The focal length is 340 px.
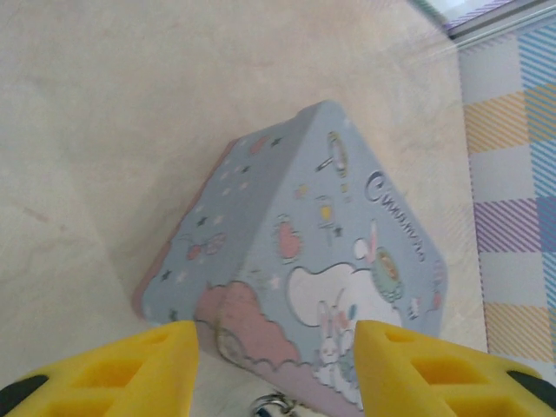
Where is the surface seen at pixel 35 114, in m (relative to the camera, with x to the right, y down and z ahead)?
(-0.102, -0.041, 0.145)

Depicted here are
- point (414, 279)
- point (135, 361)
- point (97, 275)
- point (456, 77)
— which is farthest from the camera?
point (456, 77)

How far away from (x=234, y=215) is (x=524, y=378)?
113 millimetres

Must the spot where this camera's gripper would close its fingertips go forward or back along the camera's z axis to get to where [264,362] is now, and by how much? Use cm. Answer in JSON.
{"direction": "forward", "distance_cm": 3.4}

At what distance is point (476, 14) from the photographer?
0.556 metres

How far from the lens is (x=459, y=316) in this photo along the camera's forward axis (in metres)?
0.466

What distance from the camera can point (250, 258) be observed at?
0.412 feet

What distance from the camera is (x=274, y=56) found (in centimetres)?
25.2

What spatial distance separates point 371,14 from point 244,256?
1.147ft

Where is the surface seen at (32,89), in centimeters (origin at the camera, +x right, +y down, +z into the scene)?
(-10.3, -5.1, 14.5)

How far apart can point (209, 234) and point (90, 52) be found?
0.105 metres

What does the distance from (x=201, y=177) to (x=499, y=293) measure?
600 mm

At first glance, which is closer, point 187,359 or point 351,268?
point 187,359

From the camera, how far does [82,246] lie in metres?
0.153

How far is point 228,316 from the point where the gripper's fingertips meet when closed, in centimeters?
2.9

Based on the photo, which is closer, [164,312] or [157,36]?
[164,312]

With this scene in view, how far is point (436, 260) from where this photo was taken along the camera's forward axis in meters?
0.239

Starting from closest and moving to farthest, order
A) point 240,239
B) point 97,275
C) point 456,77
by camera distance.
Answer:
point 240,239, point 97,275, point 456,77

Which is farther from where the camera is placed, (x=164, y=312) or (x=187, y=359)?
(x=164, y=312)

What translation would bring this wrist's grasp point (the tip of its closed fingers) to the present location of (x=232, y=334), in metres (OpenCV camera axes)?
(-0.015, 0.008, 0.024)

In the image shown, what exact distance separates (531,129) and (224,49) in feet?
1.817

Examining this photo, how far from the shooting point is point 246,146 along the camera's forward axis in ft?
0.645

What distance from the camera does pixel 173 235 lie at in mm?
183

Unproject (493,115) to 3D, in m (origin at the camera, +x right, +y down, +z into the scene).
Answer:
(0.379, -0.161, 0.580)

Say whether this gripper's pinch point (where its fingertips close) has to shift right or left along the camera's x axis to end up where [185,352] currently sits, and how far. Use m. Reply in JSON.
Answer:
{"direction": "left", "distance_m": 0.022}

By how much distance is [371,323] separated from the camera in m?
0.085

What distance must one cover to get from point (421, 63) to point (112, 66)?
41.2cm
